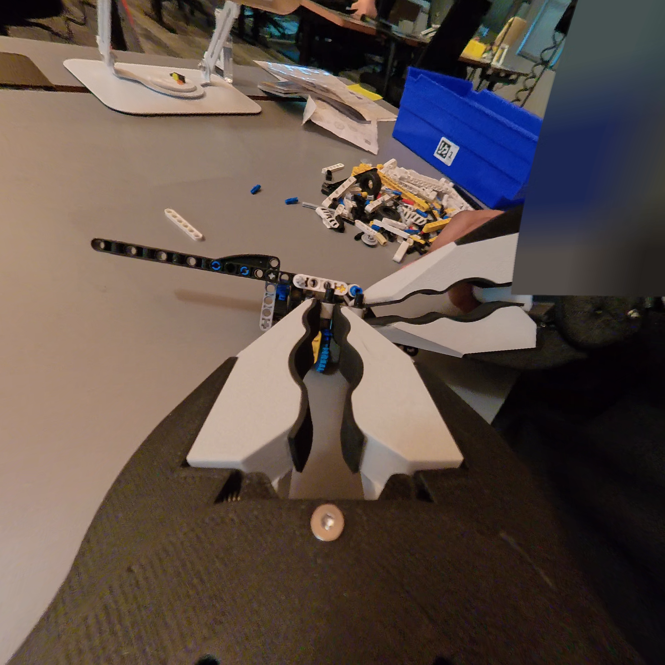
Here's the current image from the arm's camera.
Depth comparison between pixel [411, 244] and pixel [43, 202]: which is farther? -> pixel [411, 244]
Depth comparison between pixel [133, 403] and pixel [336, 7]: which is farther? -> pixel [336, 7]
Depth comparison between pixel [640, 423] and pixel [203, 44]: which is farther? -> pixel [203, 44]
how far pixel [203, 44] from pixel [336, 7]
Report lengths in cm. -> 203 centimeters
